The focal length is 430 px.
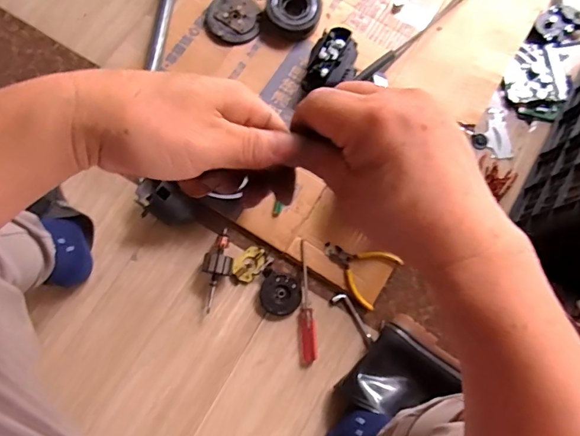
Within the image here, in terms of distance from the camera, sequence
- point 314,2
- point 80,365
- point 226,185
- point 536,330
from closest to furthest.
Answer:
point 536,330 → point 226,185 → point 80,365 → point 314,2

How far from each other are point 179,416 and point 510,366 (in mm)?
615

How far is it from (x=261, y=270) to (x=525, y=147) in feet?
1.822

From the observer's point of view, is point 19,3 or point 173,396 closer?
point 173,396

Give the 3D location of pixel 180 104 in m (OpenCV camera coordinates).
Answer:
(-0.054, -0.056, 0.213)

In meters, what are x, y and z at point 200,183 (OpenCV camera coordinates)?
(-0.057, -0.022, 0.277)

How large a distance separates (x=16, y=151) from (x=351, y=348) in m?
0.623

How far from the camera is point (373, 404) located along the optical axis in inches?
25.67

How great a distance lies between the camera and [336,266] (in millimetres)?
739

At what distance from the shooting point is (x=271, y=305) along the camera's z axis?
71.6 centimetres

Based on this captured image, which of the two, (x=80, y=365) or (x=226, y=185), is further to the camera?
(x=80, y=365)

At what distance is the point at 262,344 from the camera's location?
0.718 m

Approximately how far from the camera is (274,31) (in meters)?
0.840

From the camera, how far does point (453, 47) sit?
84.0 centimetres

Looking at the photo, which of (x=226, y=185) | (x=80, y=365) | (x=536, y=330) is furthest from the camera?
(x=80, y=365)

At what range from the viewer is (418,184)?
204 mm

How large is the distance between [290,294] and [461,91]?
0.494m

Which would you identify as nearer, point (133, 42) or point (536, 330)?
point (536, 330)

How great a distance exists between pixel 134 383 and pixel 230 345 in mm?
162

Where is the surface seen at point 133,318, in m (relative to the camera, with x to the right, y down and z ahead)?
(-0.260, 0.166, 0.718)

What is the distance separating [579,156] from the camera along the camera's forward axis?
2.237 ft

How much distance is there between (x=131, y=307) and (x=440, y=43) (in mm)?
752

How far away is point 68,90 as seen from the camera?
204 mm
